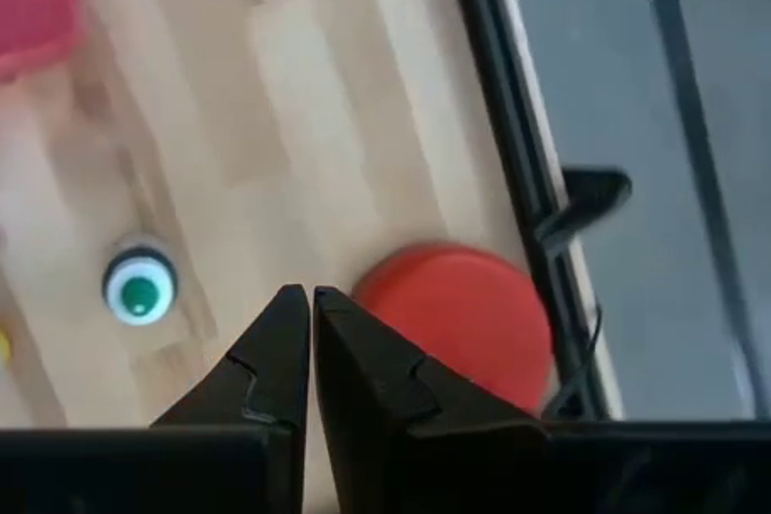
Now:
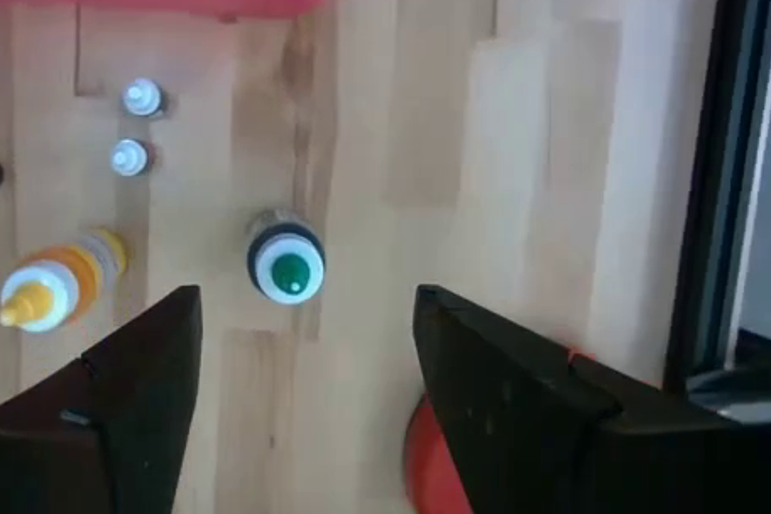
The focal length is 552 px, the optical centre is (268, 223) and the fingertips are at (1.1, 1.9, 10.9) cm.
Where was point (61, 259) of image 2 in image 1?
out of view
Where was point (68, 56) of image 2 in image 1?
out of view
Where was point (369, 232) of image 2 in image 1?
[226, 218]
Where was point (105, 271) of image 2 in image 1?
out of view
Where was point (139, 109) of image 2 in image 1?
out of view
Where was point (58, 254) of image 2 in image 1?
out of view
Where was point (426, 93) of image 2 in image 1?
[221, 75]
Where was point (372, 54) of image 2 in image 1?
[156, 60]
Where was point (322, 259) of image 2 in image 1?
[166, 270]
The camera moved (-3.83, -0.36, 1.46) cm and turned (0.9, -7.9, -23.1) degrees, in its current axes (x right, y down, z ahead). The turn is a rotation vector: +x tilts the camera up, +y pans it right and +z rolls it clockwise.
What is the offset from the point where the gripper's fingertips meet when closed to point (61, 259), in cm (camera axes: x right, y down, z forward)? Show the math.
In image 1: out of view, so can't triangulate
Depth by eye ≈ 23.3 cm
Right of the camera = (x - centre x) * depth / focal length = (61 - 268) * 23.3 / 552 = -8.7 cm
Down from the camera = (y - centre y) * depth / focal length = (259 - 223) * 23.3 / 552 = 1.5 cm
From the fingertips = (right, down, depth) - fingertips = (-8.7, 1.5, 23.3) - (1.1, 1.9, 10.9) = (-9.8, -0.4, 12.4) cm
Would the fingertips close on that exact spot? no
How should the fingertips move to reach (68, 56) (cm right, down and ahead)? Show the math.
In image 1: out of view, so can't triangulate
Depth by eye ≈ 29.9 cm
Right of the camera = (x - centre x) * depth / focal length = (68 - 268) * 29.9 / 552 = -10.8 cm
Down from the camera = (y - centre y) * depth / focal length = (56 - 223) * 29.9 / 552 = -9.0 cm
From the fingertips = (right, down, depth) - fingertips = (-10.8, -9.0, 29.9) - (1.1, 1.9, 10.9) = (-11.9, -10.9, 19.0) cm
Would the fingertips close on that exact spot? no
